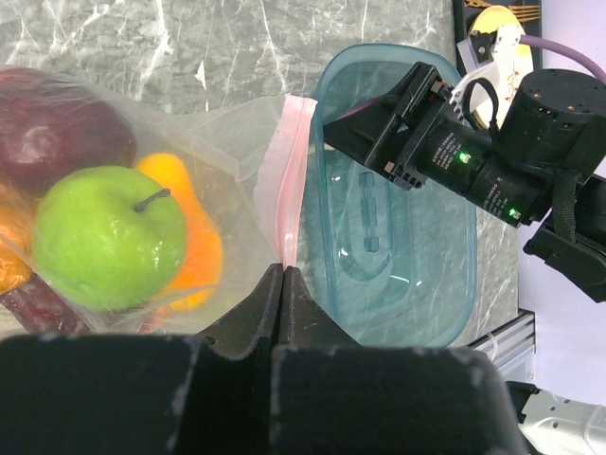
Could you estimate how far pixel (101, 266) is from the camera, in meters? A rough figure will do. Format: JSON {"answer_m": 0.20}
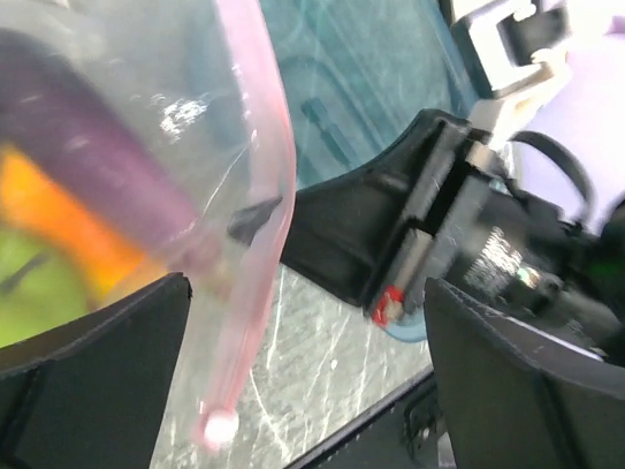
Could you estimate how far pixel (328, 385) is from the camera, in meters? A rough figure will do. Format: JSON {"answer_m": 0.46}
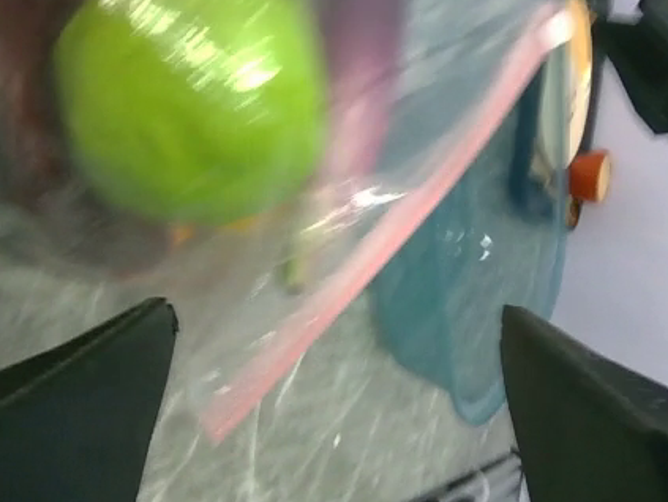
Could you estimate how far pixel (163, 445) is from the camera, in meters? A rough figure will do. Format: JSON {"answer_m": 0.31}
